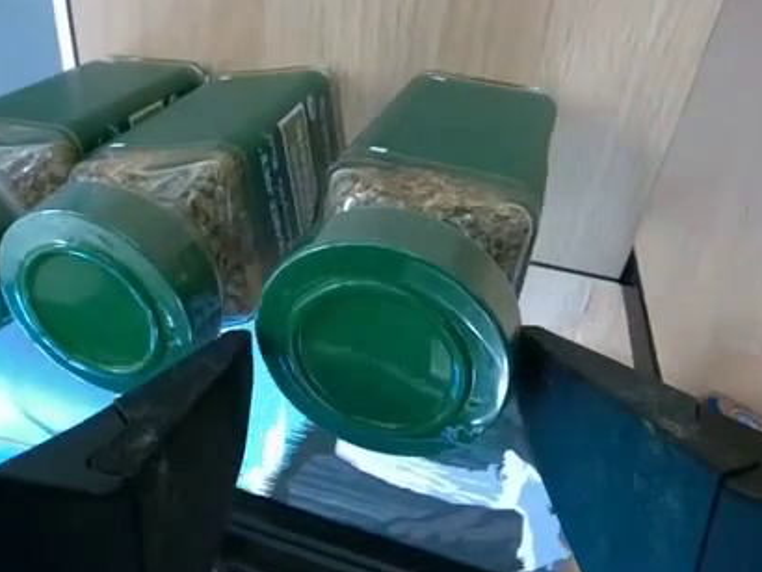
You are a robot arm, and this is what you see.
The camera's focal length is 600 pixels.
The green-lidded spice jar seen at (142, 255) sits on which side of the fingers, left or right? Left!
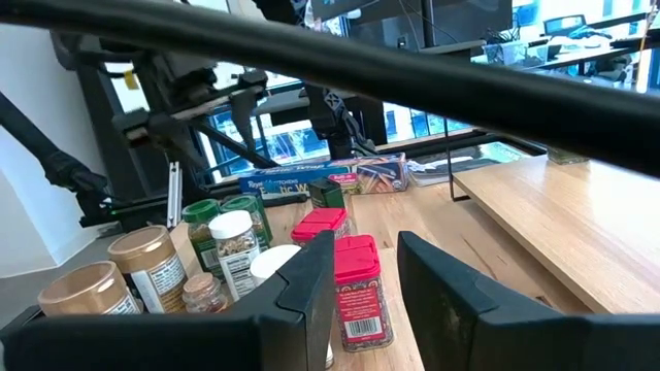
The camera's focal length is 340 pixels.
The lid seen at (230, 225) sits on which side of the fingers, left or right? Left!
